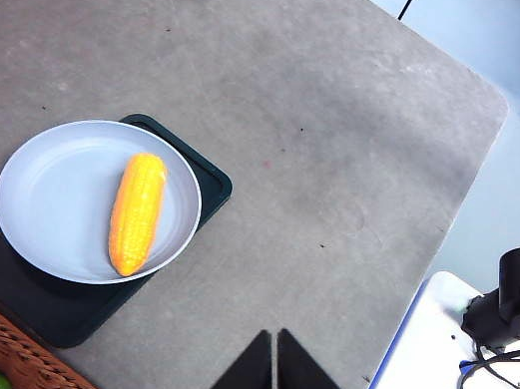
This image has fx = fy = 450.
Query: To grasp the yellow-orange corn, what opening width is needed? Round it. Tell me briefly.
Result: About 5 cm.
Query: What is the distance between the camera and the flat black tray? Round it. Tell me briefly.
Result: Close to 44 cm.
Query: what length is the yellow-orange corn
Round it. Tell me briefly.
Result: Estimated 14 cm.
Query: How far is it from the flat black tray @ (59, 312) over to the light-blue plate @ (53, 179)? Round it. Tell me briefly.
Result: Around 16 cm.
